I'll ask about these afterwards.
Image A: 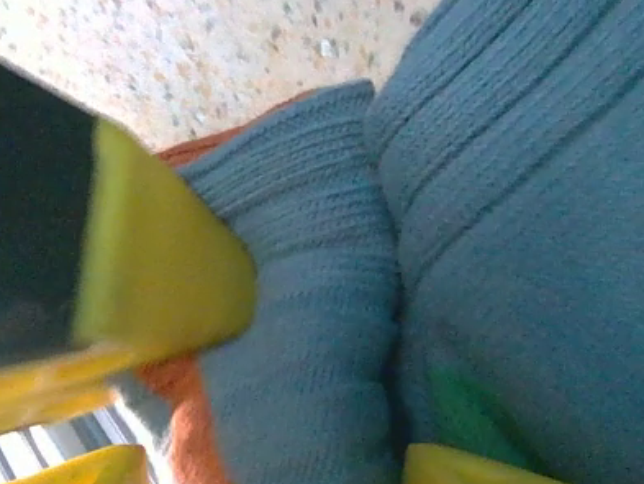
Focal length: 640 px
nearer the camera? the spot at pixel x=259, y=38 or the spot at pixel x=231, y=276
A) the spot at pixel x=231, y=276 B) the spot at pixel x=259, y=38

A

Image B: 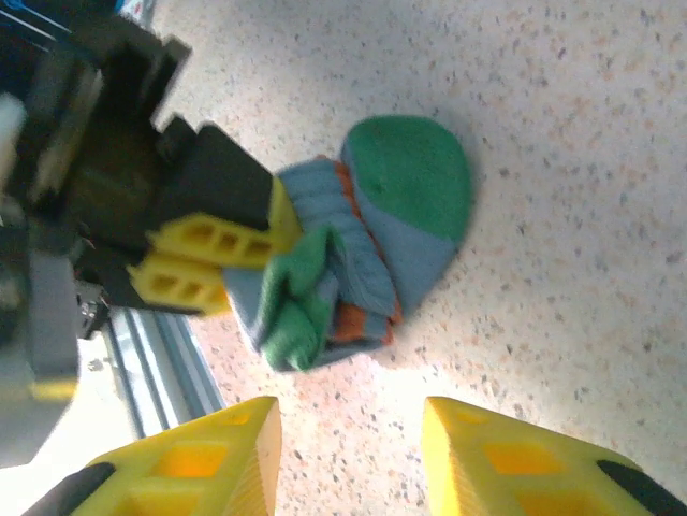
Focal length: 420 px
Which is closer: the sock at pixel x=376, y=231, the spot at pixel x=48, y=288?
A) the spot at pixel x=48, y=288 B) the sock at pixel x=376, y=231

A

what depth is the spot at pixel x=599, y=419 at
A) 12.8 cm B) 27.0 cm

A

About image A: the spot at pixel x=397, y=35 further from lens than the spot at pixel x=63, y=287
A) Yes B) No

A

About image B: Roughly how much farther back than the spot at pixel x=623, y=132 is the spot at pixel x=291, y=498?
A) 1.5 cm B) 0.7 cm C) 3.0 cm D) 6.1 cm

D

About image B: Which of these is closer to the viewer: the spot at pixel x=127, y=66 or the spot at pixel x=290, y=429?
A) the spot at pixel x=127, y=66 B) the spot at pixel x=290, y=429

A

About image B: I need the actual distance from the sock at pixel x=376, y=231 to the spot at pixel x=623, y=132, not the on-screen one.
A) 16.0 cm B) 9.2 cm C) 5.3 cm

B

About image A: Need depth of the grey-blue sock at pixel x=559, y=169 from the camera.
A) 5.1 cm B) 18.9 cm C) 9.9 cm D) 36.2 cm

C

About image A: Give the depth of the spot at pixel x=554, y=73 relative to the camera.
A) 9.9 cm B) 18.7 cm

A

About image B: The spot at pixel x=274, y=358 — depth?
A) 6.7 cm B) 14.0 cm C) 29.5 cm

B

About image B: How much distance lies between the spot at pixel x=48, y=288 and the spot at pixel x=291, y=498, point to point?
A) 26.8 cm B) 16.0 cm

B

